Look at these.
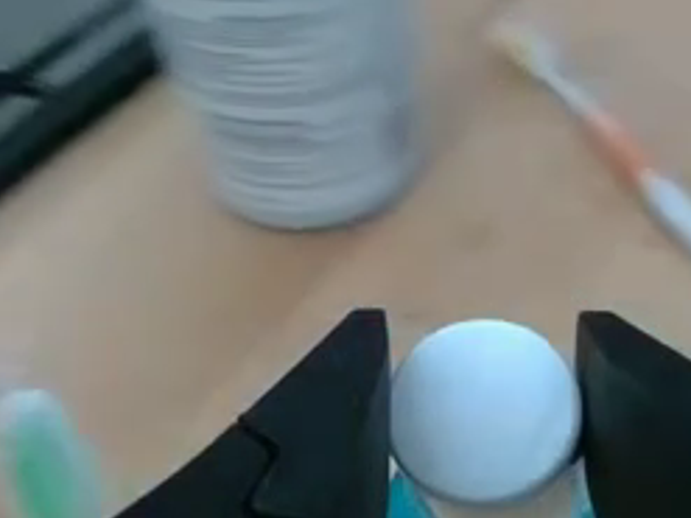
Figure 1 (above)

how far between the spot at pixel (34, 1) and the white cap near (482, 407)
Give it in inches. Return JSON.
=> {"value_in": 83.1}
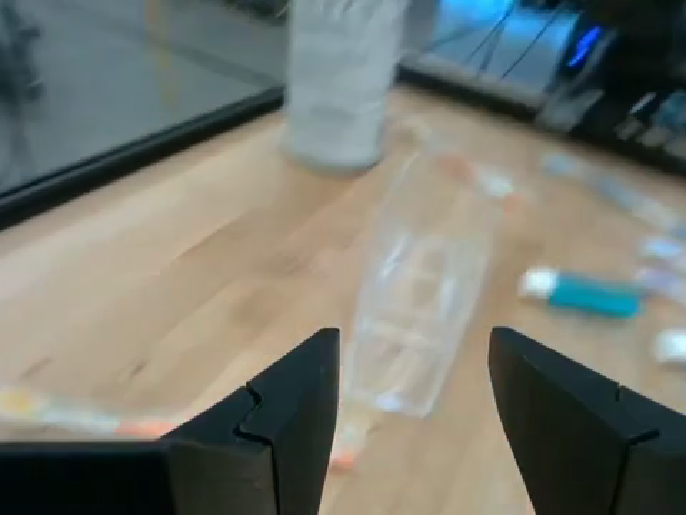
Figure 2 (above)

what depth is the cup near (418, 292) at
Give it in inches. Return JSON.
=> {"value_in": 13.7}
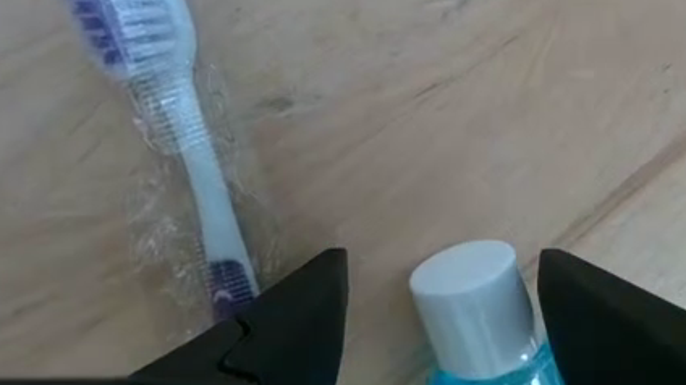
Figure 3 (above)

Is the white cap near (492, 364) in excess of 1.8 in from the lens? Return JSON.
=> {"value": true}
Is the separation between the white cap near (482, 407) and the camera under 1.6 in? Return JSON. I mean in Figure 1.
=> {"value": false}
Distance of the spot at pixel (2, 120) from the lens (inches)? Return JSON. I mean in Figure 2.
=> {"value_in": 85.8}
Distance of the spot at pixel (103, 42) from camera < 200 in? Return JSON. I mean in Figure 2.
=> {"value": true}
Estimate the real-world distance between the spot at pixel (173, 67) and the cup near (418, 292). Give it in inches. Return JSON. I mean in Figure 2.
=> {"value_in": 121.8}
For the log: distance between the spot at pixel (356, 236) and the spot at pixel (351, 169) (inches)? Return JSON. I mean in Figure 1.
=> {"value_in": 1.4}
